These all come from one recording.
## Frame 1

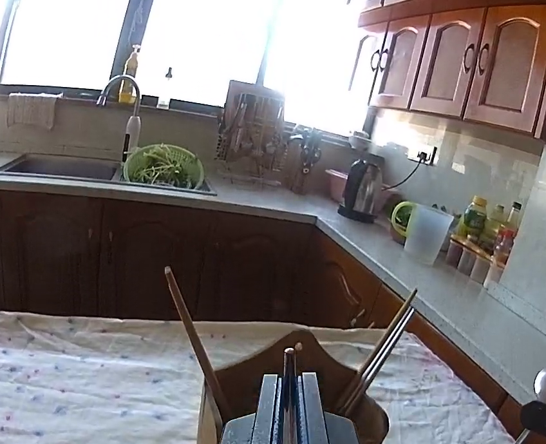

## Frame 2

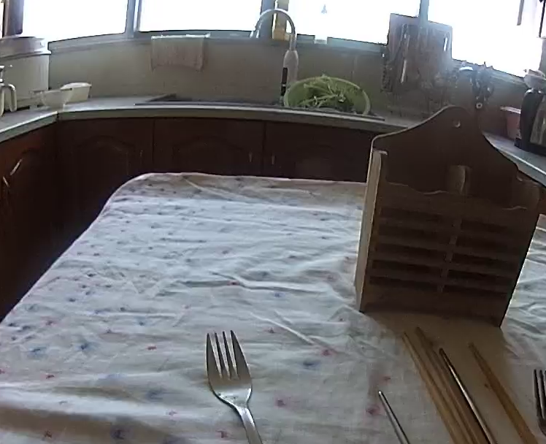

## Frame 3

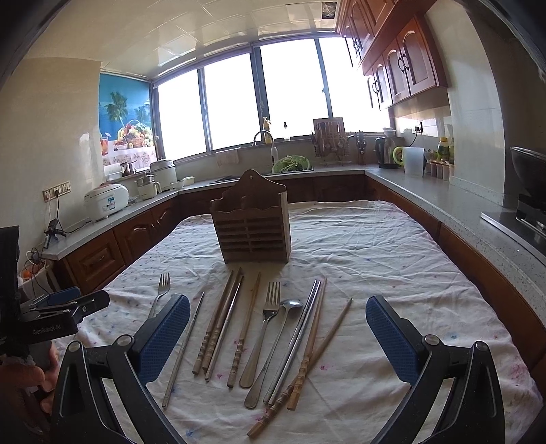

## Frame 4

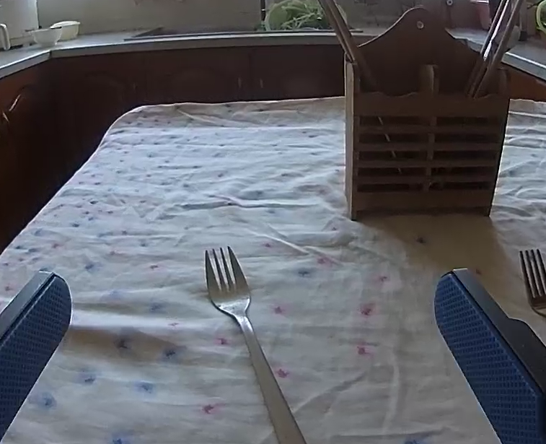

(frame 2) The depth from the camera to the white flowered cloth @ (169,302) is 0.38 meters.
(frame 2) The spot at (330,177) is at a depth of 1.42 meters.
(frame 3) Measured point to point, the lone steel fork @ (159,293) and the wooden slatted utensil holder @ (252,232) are 0.23 meters apart.
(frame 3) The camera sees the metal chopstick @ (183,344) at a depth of 0.24 meters.
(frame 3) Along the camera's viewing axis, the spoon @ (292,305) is 0.30 meters out.
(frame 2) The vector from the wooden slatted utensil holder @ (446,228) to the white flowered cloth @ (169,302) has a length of 0.24 meters.
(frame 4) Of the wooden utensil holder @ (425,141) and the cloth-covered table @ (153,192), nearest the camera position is the wooden utensil holder.
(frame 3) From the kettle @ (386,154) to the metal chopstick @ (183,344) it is 1.51 meters.
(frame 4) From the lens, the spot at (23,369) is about 0.08 meters away.
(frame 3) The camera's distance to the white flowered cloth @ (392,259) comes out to 0.36 meters.
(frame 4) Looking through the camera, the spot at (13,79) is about 1.14 meters away.
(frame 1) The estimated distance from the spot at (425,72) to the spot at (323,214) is 0.67 meters.
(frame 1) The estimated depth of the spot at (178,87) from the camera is 1.80 meters.
